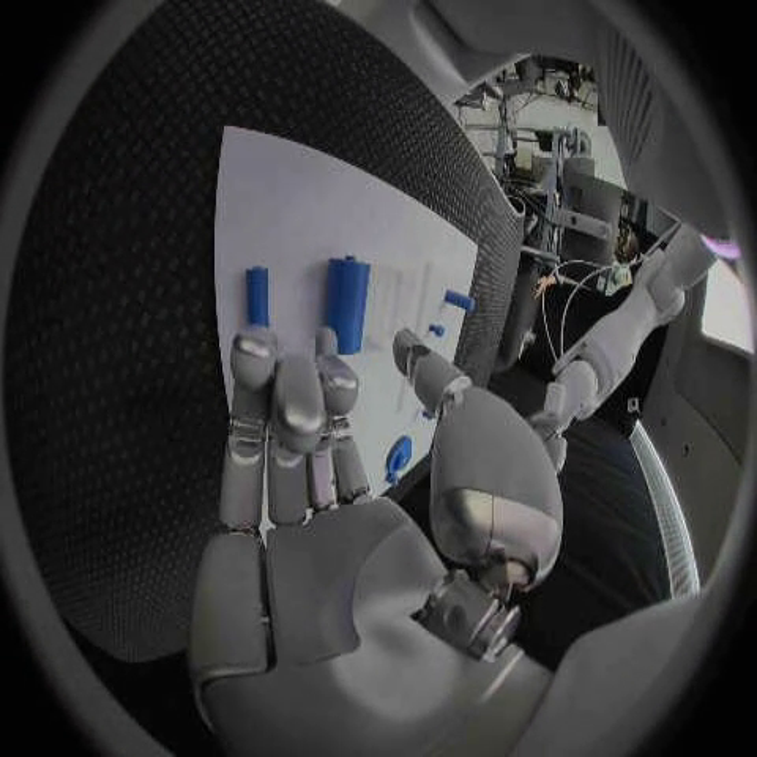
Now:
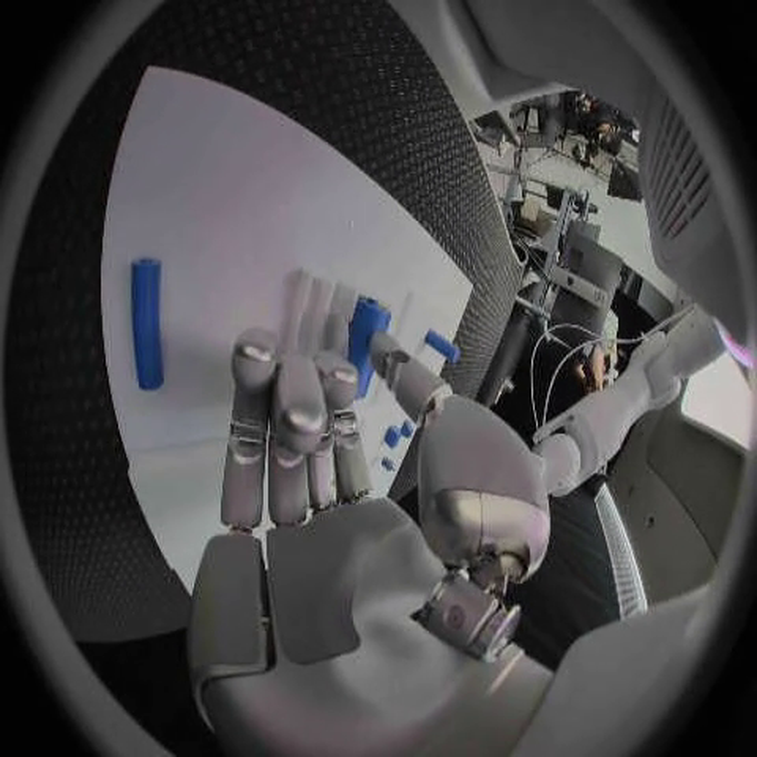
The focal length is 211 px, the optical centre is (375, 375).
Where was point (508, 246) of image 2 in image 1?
[505, 203]
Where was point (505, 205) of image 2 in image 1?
[498, 161]
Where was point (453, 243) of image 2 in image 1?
[454, 214]
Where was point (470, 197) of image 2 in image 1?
[463, 172]
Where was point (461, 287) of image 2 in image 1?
[468, 249]
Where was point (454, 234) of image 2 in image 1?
[455, 205]
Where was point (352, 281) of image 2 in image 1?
[385, 262]
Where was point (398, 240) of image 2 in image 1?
[413, 224]
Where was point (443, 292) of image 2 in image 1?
[454, 257]
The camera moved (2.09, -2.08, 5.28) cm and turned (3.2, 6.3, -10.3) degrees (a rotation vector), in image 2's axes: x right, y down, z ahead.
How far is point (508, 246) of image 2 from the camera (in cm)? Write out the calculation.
Match in image 1: (505, 203)
Lens distortion: too large to triangulate
Depth by eye ≈ 37.2 cm
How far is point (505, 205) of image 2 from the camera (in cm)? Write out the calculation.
Match in image 1: (498, 161)
Lens distortion: too large to triangulate
Depth by eye ≈ 101.5 cm
